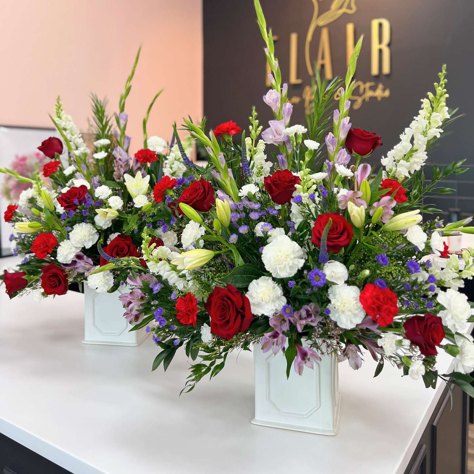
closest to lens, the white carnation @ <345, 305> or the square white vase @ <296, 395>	white carnation
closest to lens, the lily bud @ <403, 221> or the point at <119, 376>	lily bud @ <403, 221>
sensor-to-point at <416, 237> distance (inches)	45
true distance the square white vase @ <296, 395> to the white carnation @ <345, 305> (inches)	10
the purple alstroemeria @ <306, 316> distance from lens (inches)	46
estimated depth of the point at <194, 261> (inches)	46
